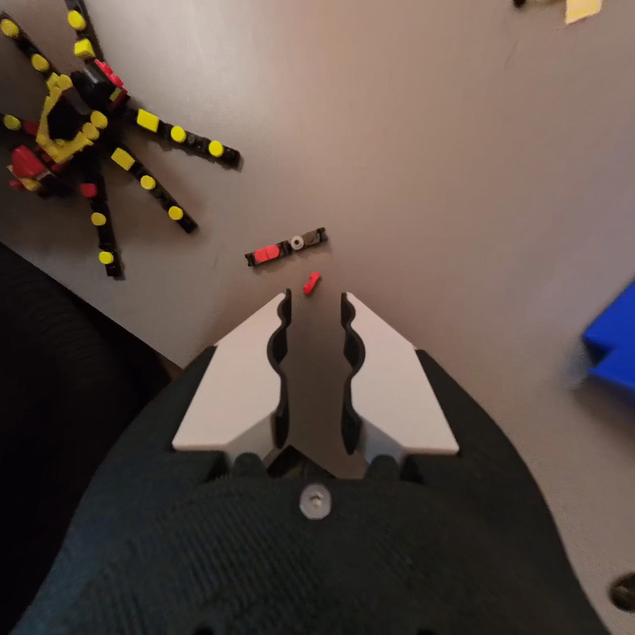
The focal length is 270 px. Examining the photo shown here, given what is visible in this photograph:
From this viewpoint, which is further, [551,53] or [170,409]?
[551,53]

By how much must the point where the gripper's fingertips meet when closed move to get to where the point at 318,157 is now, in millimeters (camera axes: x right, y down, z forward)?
(1, -82, 7)

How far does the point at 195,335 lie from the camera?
187 mm

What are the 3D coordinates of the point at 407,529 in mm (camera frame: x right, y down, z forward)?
(16, 37, 46)

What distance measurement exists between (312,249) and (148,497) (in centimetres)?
14.4

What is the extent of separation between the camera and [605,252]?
0.506 feet

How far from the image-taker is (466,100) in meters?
0.15

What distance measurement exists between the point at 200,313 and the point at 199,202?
72mm

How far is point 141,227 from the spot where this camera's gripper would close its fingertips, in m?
0.13

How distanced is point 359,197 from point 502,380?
0.487 feet

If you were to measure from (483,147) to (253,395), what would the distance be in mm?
179

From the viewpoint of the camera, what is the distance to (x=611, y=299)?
15.8cm

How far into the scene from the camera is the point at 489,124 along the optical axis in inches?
5.84

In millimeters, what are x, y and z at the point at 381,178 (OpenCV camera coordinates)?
(38, -83, 159)

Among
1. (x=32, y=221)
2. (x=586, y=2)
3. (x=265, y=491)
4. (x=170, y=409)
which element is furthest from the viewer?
(x=32, y=221)

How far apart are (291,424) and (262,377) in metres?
0.13

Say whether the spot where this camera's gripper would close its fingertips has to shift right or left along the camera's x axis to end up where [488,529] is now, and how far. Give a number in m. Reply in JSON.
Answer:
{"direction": "right", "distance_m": 0.030}

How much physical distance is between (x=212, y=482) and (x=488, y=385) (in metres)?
0.18

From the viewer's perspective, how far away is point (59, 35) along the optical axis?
15.9 cm

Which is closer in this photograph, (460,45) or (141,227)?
(460,45)

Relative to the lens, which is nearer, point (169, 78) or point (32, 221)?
point (169, 78)

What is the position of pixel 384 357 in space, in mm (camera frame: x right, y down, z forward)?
(23, 13, 90)

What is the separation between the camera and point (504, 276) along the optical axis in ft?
0.53

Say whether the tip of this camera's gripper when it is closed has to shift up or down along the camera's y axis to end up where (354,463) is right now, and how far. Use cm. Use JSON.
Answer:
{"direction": "down", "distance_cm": 12.0}

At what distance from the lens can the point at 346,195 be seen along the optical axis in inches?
6.39

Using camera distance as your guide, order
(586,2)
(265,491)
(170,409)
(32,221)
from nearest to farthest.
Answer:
(265,491) → (170,409) → (586,2) → (32,221)

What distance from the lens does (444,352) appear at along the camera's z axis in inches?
6.83
